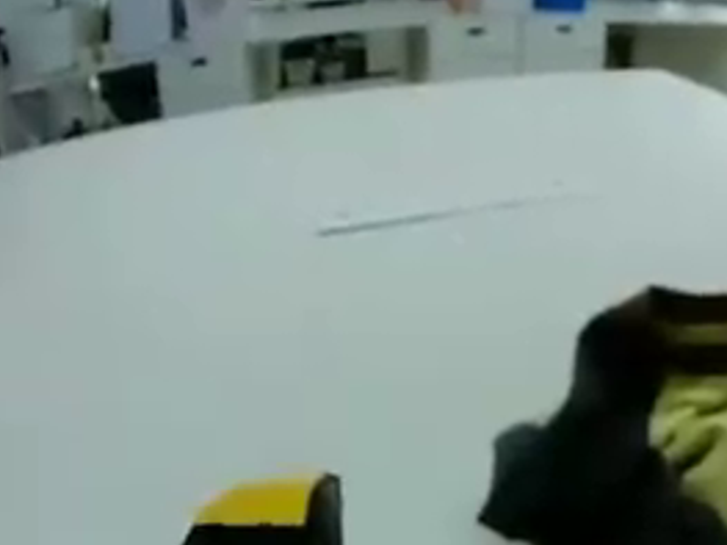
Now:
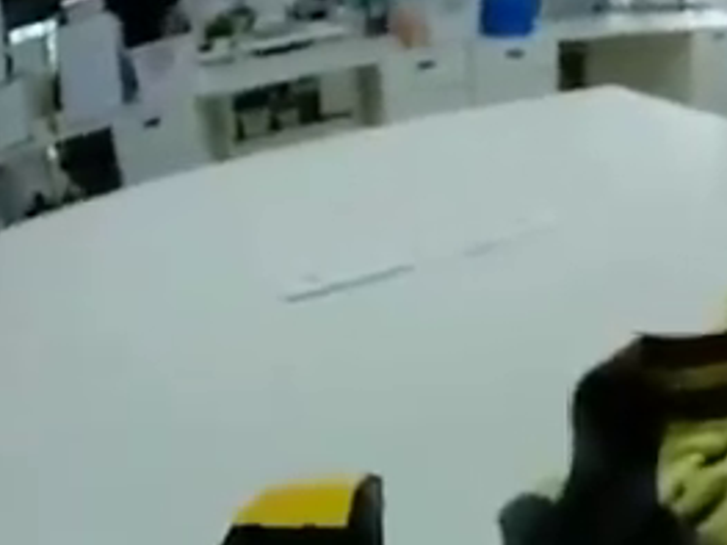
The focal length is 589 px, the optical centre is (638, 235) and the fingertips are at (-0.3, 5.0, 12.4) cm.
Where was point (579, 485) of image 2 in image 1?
[573, 418]
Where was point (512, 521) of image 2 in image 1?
[506, 447]
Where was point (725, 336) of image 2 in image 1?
out of view
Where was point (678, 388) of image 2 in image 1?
[682, 342]
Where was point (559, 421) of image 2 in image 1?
[565, 368]
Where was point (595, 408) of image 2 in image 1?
[599, 350]
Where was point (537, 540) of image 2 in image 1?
[528, 471]
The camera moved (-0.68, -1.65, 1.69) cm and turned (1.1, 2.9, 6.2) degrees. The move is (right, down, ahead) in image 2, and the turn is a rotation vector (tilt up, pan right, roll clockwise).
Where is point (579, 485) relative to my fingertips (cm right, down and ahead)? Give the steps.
In image 1: (573, 418)
Lens distortion: too large to triangulate
Estimated depth ≈ 21.5 cm
Right of the camera ≈ -2.3 cm
Down from the camera ≈ 9.8 cm
From the fingertips = (right, down, depth) − fingertips = (-2.3, 9.8, 21.5) − (-0.3, 5.0, 12.4) = (-2.0, 4.8, 9.1) cm
Would closing now pinch that exact spot? no
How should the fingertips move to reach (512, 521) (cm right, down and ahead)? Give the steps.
In image 1: (506, 447)
Lens distortion: too large to triangulate
Estimated depth ≈ 23.0 cm
Right of the camera ≈ -5.5 cm
Down from the camera ≈ 12.4 cm
From the fingertips = (right, down, depth) − fingertips = (-5.5, 12.4, 23.0) − (-0.3, 5.0, 12.4) = (-5.2, 7.4, 10.6) cm
Would closing now pinch that exact spot? no
